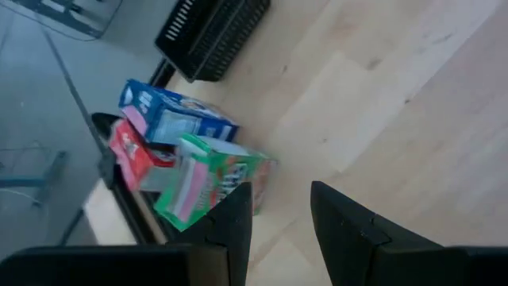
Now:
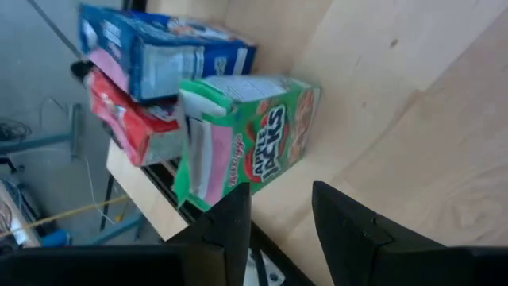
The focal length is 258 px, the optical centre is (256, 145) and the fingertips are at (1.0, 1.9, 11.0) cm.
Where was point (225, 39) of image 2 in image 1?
[217, 117]
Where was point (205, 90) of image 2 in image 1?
[196, 140]
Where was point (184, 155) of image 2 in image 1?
[172, 181]
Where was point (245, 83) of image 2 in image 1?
[223, 144]
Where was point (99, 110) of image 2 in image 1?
[116, 145]
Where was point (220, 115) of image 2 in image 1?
[202, 156]
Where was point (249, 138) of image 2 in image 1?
[217, 178]
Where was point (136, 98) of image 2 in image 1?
[148, 140]
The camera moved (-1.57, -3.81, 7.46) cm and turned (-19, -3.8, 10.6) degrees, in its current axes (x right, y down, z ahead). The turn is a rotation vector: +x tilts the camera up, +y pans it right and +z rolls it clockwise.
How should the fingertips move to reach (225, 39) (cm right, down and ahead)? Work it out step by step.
Same point in image 1: (217, 117)
Lens distortion: small
Without the rotation = (217, 117) rotated by (19, 3.8, -10.6) degrees = (218, 32)
Disparity in x = 218 - 225 = -7 px, too small to triangulate
Depth by eye ≈ 21.9 cm
Right of the camera = (x - centre x) × depth / focal length = (225 - 256) × 21.9 / 258 = -2.6 cm
Down from the camera = (y - centre y) × depth / focal length = (39 - 145) × 21.9 / 258 = -9.0 cm
From the fingertips = (right, down, depth) - fingertips = (-2.6, -9.0, 21.9) - (1.0, 1.9, 11.0) = (-3.6, -10.9, 10.9) cm
Is that point where the fingertips would close? no
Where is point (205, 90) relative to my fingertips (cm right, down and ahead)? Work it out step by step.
Same point in image 1: (196, 140)
Lens distortion: small
Without the rotation = (196, 140) rotated by (19, 3.8, -10.6) degrees = (203, 62)
Disparity in y = 62 - 90 = -28 px
Pixels from centre = 62 - 145 = -83 px
Depth = (focal length × move down - pixels from centre × move ahead) / disparity = (258 × (-3.81) - (-83) × 7.46) / (-28) = (-982.98 - (-619.18)) / (-28) = -363.8 / (-28) = 13.0 cm
Right of the camera = (x - centre x) × depth / focal length = (205 - 256) × 13.0 / 258 = -2.6 cm
Down from the camera = (y - centre y) × depth / focal length = (90 - 145) × 13.0 / 258 = -2.8 cm
From the fingertips = (right, down, depth) - fingertips = (-2.6, -2.8, 13.0) - (1.0, 1.9, 11.0) = (-3.6, -4.7, 2.0) cm
Is that point where the fingertips would close? no
